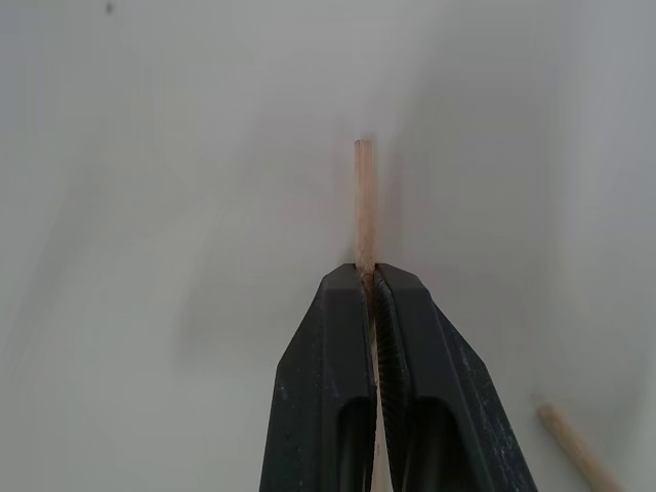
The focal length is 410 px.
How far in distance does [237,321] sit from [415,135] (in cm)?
6.9

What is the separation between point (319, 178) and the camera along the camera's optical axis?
4.28 inches

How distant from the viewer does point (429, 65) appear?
113 millimetres

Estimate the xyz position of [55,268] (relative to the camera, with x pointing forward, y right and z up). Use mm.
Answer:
(108, -73, -5)

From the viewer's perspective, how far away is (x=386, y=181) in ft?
0.36

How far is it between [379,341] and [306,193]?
0.151 feet

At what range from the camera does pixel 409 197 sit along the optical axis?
4.30 inches

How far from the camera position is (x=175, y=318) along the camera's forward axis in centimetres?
10.6

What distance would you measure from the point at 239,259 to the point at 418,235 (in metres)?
0.05

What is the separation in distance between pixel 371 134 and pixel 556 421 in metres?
0.09

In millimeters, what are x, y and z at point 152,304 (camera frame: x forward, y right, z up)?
(106, -46, -15)

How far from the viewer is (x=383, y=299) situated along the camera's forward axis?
0.08 meters

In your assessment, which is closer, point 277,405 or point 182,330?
point 277,405

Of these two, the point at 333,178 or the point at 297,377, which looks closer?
the point at 297,377

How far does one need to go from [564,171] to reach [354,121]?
0.205 feet

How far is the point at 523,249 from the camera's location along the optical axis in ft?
0.37

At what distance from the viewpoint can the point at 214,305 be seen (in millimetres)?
107

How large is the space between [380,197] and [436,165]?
1.8cm

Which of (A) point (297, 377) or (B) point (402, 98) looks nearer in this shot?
(A) point (297, 377)

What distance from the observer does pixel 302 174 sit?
0.357 feet

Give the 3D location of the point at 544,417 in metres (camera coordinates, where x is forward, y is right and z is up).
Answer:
(0.106, 0.057, -0.045)
